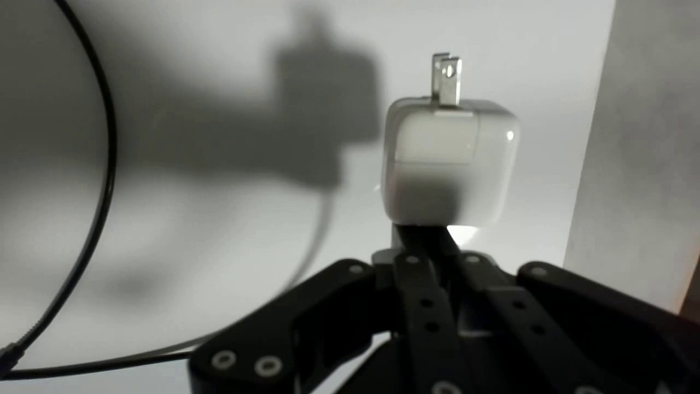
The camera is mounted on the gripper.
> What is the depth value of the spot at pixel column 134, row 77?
Looks like 19.1 cm.
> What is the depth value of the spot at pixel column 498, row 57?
Looks like 22.8 cm.
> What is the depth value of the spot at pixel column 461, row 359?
Looks like 7.6 cm.
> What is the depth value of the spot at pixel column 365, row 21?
Looks like 20.7 cm.
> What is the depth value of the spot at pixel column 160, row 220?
Looks like 21.0 cm.
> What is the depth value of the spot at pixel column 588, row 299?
Looks like 10.7 cm.
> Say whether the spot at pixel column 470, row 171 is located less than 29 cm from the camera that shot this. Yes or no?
yes
